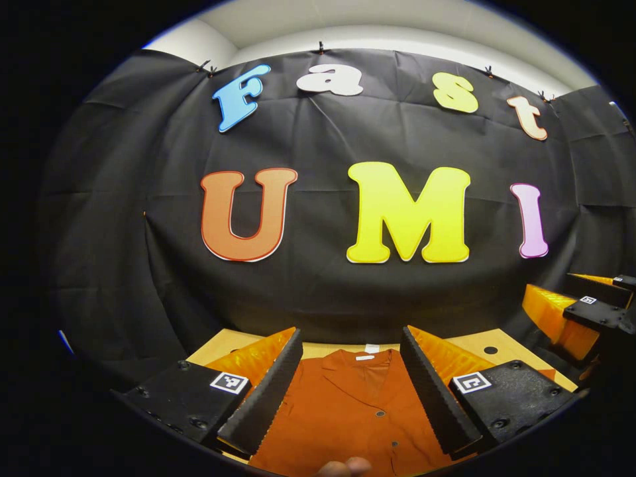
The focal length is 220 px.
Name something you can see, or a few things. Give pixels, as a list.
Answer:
- orange garment [351, 411]
- worktop [245, 340]

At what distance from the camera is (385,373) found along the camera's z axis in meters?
0.432

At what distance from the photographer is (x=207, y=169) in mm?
584

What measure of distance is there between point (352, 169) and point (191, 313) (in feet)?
2.602

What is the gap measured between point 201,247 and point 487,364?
0.692m

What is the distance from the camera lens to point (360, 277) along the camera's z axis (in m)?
0.524

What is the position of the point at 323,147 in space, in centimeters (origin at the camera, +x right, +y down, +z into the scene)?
(0.6, -28.3, 53.4)

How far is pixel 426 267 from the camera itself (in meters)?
0.496

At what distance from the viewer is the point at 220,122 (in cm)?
58.4

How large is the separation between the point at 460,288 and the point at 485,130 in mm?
622

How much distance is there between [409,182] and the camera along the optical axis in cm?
50.3

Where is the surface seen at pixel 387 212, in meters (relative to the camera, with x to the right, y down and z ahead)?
(0.174, -0.076, 0.509)

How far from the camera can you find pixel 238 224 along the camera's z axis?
22.33 inches

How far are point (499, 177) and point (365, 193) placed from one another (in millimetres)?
459

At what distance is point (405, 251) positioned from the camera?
505mm
